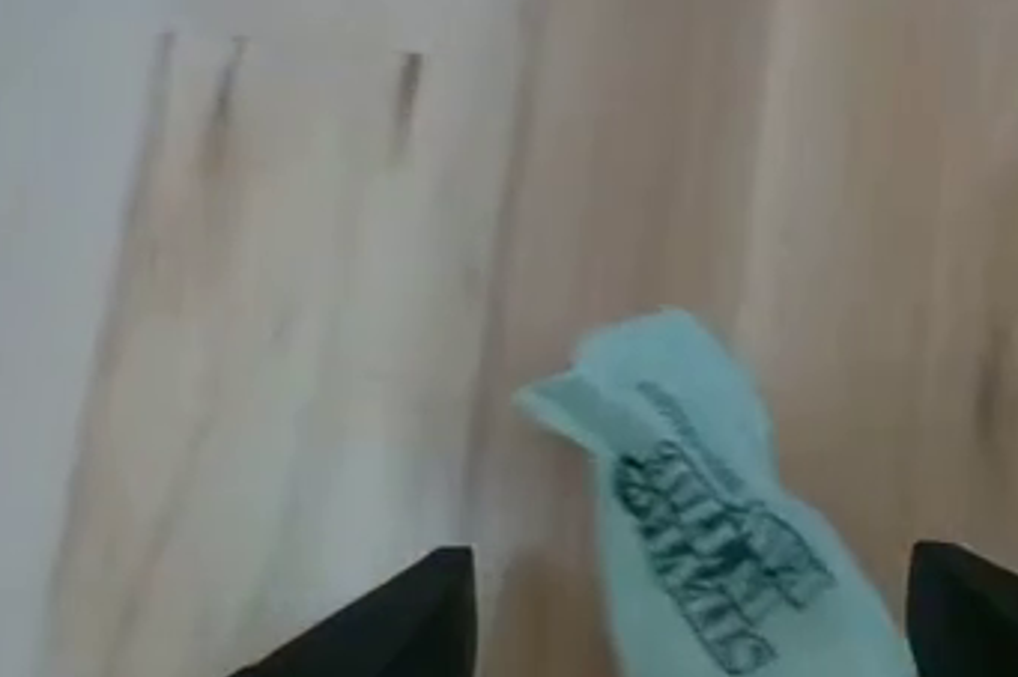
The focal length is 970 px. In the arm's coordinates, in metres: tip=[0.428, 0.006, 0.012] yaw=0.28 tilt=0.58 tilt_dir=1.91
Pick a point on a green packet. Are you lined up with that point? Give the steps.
Green packet: at (762, 648)
Spot straight below the gripper: (695, 597)
Gap right in the image: about 0.009 m
Gap up in the image: about -0.007 m
Image right, in the arm's axes = (cos(yaw), sin(yaw)) = (cos(0.28), sin(0.28)) = (0.961, 0.276)
Image up, in the arm's axes = (-sin(yaw), cos(yaw)) = (-0.276, 0.961)
Move = gap right * image right + gap up * image up = 0.009 * (0.961, 0.276) + (-0.007) * (-0.276, 0.961) = (0.011, -0.004) m
New position = tip + move = (0.428, 0.006) + (0.011, -0.004) = (0.439, 0.002) m
Length of the move = sqrt(0.011^2 + (-0.004)^2) = 0.012 m
Lined up (within 0.02 m)? 0.012 < 0.02, so yes
